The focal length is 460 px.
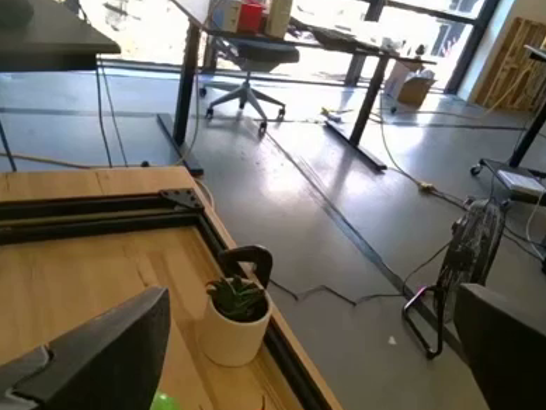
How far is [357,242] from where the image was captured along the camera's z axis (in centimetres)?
242.4

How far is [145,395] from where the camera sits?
8.8 centimetres

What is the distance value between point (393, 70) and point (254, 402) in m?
4.970

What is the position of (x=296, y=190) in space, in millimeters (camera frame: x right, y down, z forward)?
(144, -87, 2743)

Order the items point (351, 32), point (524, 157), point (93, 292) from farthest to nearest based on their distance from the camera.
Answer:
point (524, 157) → point (351, 32) → point (93, 292)

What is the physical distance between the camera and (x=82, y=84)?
10.652 feet

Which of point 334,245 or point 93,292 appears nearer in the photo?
point 93,292

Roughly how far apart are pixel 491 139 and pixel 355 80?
4.901ft

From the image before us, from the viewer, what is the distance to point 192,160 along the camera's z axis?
106.77 inches

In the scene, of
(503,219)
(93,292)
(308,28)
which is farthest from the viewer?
(308,28)

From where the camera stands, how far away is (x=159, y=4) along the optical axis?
11.804ft

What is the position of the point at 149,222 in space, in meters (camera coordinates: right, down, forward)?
(-0.190, 0.027, 0.704)

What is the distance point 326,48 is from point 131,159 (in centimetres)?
126.5

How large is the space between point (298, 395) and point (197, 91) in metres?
3.378

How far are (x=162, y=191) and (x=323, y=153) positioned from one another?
102.08 inches

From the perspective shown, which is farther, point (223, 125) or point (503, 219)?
point (223, 125)

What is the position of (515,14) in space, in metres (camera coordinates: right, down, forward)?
(2.710, -2.123, 5.092)

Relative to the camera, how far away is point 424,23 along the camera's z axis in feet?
16.470

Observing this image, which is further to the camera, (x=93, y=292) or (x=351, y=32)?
(x=351, y=32)

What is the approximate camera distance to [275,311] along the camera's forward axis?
602 mm

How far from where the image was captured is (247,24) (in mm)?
2242

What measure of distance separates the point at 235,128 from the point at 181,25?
1.101 metres

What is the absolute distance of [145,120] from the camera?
3.013 metres
